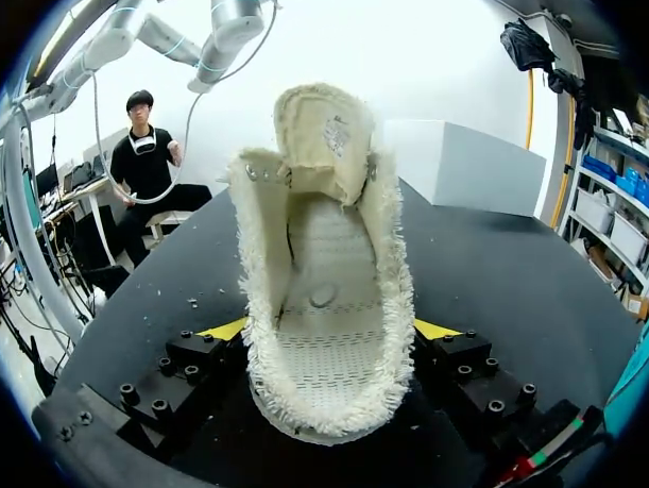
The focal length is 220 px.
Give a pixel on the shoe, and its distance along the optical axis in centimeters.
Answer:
[325,309], 13.6 centimeters

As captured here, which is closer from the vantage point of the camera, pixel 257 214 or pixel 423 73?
pixel 257 214

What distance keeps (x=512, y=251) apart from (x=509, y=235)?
5.8 centimetres

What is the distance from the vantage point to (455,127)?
269 mm

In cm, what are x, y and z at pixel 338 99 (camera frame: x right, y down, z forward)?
(0.9, -10.1, 13.3)

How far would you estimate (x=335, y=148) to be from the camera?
0.164 meters

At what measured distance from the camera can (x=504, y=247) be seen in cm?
22.4

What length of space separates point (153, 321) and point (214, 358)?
10.3cm

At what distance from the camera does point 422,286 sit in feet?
0.552

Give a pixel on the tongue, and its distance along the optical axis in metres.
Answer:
[320, 128], 0.157 metres

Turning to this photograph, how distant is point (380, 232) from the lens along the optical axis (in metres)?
0.102

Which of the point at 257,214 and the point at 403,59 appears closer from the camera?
the point at 257,214

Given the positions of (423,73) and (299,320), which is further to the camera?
(423,73)

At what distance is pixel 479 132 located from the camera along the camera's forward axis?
26.7 centimetres

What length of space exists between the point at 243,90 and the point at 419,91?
1.229 meters

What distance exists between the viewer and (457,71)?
1042mm

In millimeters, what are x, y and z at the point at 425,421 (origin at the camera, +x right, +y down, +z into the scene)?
(49, 88, 76)

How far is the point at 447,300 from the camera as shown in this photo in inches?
6.01

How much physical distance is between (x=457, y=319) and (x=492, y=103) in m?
1.873
